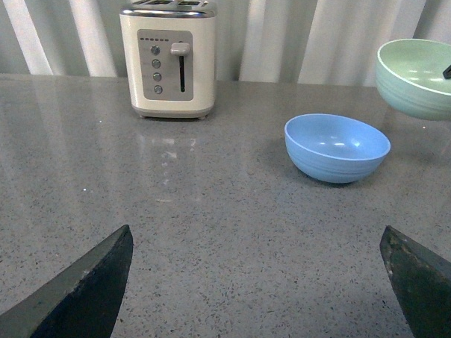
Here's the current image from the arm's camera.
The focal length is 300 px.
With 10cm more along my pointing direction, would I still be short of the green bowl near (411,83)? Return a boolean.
true
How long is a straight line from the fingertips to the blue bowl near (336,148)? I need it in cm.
around 37.7cm
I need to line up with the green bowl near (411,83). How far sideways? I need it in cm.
right by 20.8cm
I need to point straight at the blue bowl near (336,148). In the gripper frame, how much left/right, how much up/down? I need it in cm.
right by 15.5cm and down by 11.9cm
